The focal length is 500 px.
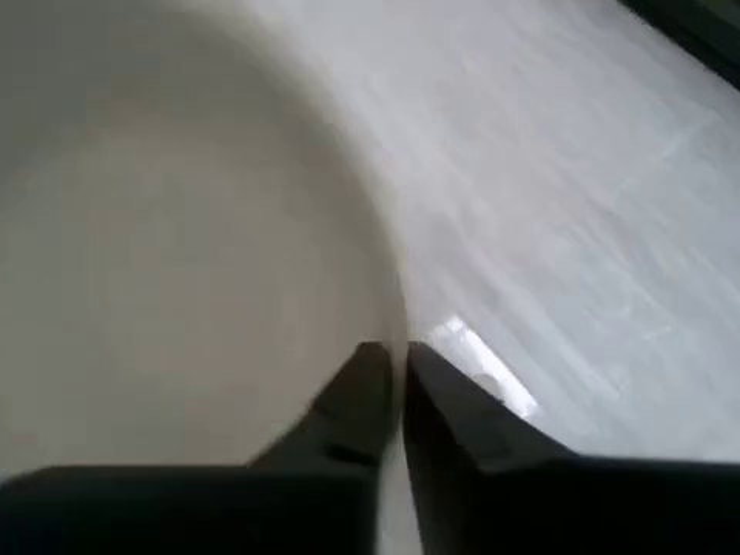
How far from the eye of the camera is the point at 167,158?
13.5 cm

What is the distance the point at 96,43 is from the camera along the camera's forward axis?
122mm

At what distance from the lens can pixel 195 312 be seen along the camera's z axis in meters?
0.134

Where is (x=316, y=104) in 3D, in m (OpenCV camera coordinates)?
(-0.022, -0.070, 0.200)

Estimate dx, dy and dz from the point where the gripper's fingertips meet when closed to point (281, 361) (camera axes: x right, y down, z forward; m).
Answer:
(-0.026, 0.003, 0.021)

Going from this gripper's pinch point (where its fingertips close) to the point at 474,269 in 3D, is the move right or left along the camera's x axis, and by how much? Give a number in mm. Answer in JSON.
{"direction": "right", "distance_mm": 32}

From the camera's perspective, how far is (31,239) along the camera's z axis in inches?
5.32

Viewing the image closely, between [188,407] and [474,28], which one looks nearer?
[188,407]

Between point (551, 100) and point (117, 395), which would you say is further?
point (551, 100)

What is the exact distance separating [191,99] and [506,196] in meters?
0.107

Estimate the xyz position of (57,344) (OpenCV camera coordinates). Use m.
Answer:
(-0.088, 0.019, 0.134)

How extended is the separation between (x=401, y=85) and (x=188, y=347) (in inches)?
5.11

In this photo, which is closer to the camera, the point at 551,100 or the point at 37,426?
the point at 37,426

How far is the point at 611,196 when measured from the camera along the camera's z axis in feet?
0.556

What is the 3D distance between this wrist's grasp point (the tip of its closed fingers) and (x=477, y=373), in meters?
0.060

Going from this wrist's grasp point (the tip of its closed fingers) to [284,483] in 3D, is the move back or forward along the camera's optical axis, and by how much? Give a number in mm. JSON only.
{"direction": "back", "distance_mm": 75}

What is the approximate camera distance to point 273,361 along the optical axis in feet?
0.428

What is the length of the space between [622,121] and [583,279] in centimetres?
5.9

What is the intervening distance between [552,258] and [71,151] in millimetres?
149

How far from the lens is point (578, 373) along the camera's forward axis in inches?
6.07

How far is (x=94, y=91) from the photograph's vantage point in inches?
5.08

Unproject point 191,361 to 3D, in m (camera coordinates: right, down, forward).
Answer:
(-0.048, 0.023, 0.132)

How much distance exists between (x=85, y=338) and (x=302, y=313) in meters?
0.063

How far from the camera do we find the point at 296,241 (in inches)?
5.27

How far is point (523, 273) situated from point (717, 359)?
58 mm
